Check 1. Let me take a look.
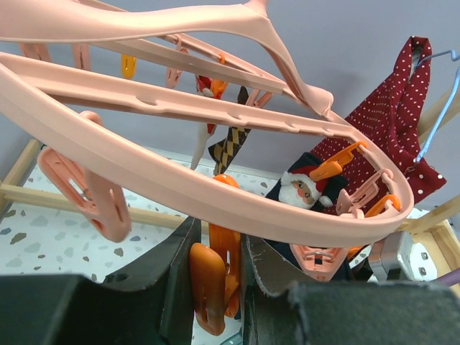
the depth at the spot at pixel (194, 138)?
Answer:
about 26.4 inches
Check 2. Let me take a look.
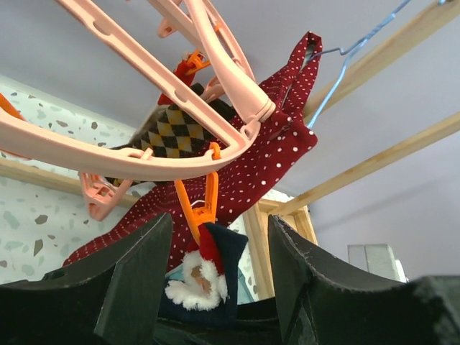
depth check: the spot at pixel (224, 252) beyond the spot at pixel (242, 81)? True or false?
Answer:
false
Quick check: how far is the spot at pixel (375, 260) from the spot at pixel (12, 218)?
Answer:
about 19.9 inches
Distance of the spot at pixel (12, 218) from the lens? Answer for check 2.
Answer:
about 16.9 inches
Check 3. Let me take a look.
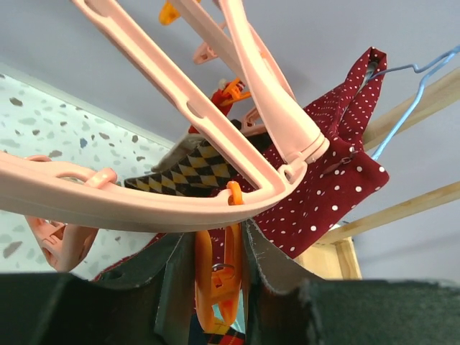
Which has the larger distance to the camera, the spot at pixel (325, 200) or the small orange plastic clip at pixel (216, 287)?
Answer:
the spot at pixel (325, 200)
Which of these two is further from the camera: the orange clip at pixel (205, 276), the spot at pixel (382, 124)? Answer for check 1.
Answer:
the spot at pixel (382, 124)
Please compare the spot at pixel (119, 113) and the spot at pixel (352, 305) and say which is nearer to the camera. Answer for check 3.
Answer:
the spot at pixel (352, 305)
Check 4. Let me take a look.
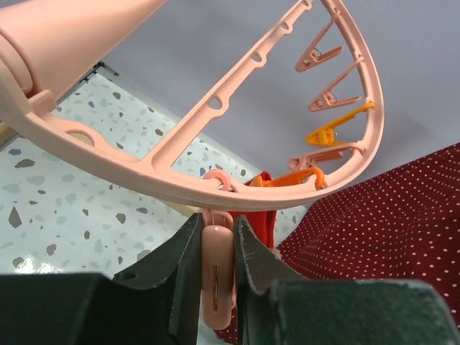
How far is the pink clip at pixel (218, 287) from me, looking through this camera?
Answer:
about 4.8 inches
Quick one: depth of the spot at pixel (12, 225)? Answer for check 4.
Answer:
about 15.9 inches
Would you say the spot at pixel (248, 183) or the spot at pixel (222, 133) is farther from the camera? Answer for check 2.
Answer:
the spot at pixel (248, 183)
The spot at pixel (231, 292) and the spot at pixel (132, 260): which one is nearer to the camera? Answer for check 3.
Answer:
the spot at pixel (132, 260)
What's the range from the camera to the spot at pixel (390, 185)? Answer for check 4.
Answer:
about 17.0 inches
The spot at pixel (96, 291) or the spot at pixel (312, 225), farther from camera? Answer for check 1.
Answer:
the spot at pixel (312, 225)
